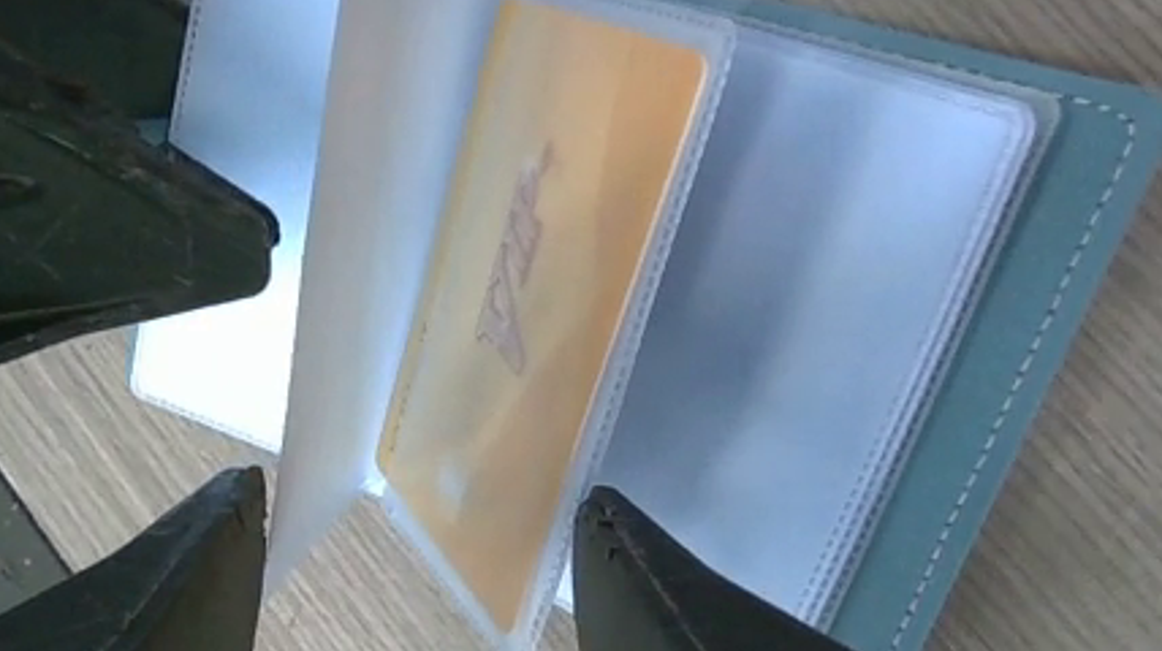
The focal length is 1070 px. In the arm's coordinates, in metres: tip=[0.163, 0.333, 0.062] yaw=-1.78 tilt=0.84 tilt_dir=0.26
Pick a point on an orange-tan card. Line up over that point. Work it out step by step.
Orange-tan card: pixel (582, 115)
Where the gripper would land: (450, 482)
Gap right in the picture ≈ 0.019 m
Gap up in the picture ≈ 0.053 m
Picture right, in the arm's axes = (cos(yaw), sin(yaw)) = (cos(-1.78), sin(-1.78)) = (-0.208, -0.978)
Picture up, in the arm's axes = (-sin(yaw), cos(yaw)) = (0.978, -0.208)
Move = gap right · picture right + gap up · picture up = 0.019 · (-0.208, -0.978) + 0.053 · (0.978, -0.208) = (0.048, -0.030) m
Target = tip + move = (0.163, 0.333) + (0.048, -0.030) = (0.211, 0.303) m
Length of the move = √(0.048² + (-0.030)²) = 0.057 m
Already lined up (within 0.02 m)? 0.057 ≥ 0.02, so no
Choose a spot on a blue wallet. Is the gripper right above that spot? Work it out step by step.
Blue wallet: pixel (908, 212)
Where the gripper would land: (450, 482)
Gap right in the picture ≈ 0.060 m
Gap up in the picture ≈ 0.040 m
Picture right, in the arm's axes = (cos(yaw), sin(yaw)) = (cos(-1.78), sin(-1.78)) = (-0.208, -0.978)
Picture up, in the arm's axes = (-sin(yaw), cos(yaw)) = (0.978, -0.208)
Move = gap right · picture right + gap up · picture up = 0.060 · (-0.208, -0.978) + 0.040 · (0.978, -0.208) = (0.027, -0.067) m
Target = tip + move = (0.163, 0.333) + (0.027, -0.067) = (0.190, 0.266) m
Length of the move = √(0.027² + (-0.067)²) = 0.072 m
Lined up (within 0.02 m)? 0.072 ≥ 0.02, so no
